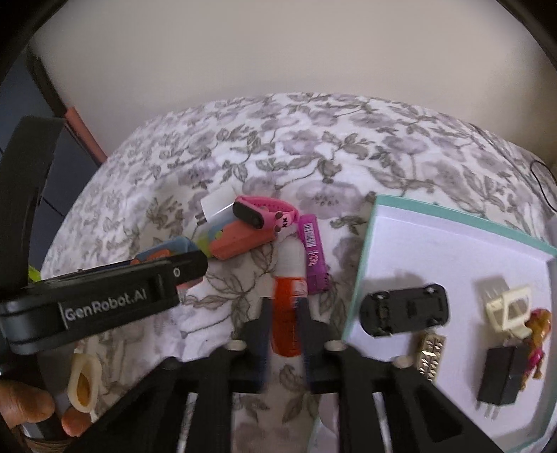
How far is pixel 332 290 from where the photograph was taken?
0.594ft

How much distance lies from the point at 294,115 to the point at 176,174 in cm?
23.0

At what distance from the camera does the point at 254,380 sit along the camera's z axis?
61mm

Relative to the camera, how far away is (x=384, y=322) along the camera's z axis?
132mm

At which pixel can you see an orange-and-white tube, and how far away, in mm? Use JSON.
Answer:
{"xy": [289, 309], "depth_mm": 118}

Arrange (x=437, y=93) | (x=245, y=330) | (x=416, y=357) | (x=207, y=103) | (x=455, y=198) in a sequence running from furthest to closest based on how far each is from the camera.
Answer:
(x=207, y=103) > (x=437, y=93) > (x=455, y=198) > (x=416, y=357) > (x=245, y=330)

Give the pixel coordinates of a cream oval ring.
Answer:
[84,383]

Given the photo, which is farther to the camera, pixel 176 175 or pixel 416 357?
pixel 176 175

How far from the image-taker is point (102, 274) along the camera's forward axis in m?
0.062

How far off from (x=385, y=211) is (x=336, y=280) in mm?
85

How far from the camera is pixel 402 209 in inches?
7.39

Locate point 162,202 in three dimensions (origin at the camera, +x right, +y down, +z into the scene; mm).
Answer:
(-184, -42, 313)

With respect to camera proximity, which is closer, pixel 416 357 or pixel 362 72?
pixel 416 357

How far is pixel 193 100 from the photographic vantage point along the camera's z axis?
57.1cm

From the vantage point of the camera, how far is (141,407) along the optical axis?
0.137 ft

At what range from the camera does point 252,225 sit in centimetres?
20.5

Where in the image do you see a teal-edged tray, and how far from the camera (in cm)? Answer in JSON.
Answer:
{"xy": [367, 252], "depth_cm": 17.1}

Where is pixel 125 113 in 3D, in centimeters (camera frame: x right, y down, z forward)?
(-70.6, -54.8, 72.9)

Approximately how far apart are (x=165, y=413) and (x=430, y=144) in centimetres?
38.5

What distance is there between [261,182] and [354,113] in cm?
21.9
